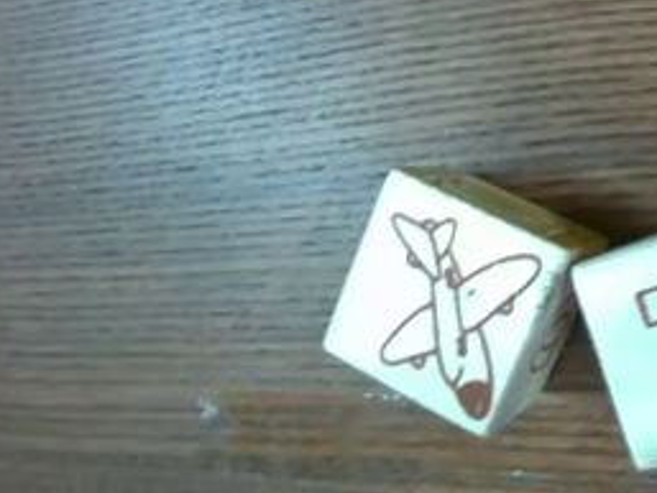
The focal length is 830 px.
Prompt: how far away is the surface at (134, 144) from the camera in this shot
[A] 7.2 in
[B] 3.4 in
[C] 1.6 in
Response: [A] 7.2 in

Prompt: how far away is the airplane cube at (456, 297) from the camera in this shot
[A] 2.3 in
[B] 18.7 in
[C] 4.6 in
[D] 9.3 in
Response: [C] 4.6 in

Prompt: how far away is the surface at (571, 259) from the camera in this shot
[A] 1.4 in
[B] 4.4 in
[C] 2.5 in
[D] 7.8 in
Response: [B] 4.4 in

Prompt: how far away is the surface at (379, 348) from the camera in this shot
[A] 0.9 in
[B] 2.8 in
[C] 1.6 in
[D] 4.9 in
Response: [D] 4.9 in

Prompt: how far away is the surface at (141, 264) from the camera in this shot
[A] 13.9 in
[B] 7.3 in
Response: [B] 7.3 in

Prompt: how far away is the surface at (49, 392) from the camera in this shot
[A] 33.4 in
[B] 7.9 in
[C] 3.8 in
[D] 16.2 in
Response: [B] 7.9 in

